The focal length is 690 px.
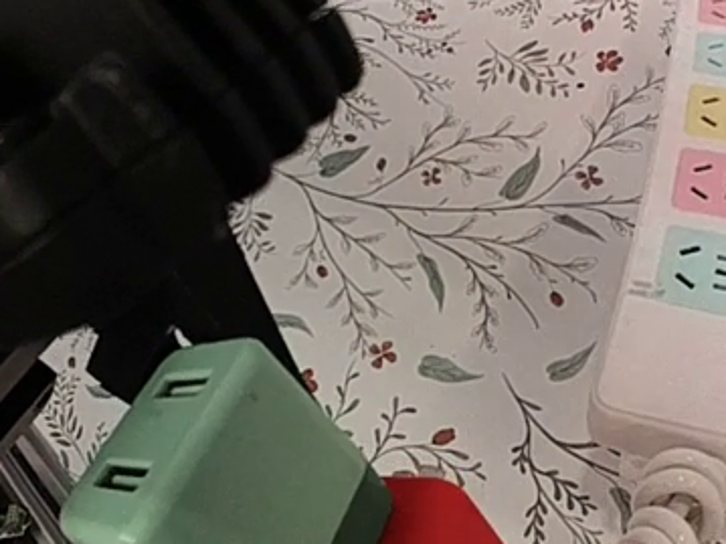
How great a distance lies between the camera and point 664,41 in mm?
359

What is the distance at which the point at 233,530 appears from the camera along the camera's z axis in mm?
94

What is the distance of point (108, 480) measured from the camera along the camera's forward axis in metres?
0.095

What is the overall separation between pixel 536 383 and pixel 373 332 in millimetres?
89

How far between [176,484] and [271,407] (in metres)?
0.021

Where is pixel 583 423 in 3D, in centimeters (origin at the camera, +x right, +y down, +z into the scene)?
(10.0, 6.8, 29.5)

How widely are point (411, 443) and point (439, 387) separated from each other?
30mm

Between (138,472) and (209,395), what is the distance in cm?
1.6

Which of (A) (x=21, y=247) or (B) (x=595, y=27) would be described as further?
(B) (x=595, y=27)

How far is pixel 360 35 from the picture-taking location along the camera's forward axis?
448mm

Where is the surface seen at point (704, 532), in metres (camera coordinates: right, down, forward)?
(0.102, 0.076, 0.178)

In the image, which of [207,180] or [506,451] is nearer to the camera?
[207,180]

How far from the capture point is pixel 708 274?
0.213 metres

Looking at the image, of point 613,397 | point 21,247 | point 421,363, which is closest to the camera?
point 21,247

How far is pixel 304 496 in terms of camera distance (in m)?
0.106

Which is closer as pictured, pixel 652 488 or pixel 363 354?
pixel 652 488

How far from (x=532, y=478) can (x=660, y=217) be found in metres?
0.130

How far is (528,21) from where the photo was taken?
0.400m

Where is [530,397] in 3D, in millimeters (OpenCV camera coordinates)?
(78, 57, 309)

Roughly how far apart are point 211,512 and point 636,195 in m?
0.296

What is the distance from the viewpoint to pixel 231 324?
0.428 ft

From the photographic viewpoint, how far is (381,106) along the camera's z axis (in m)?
0.414

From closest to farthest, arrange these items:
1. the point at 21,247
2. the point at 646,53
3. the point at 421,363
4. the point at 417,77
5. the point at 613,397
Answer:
the point at 21,247 < the point at 613,397 < the point at 421,363 < the point at 646,53 < the point at 417,77
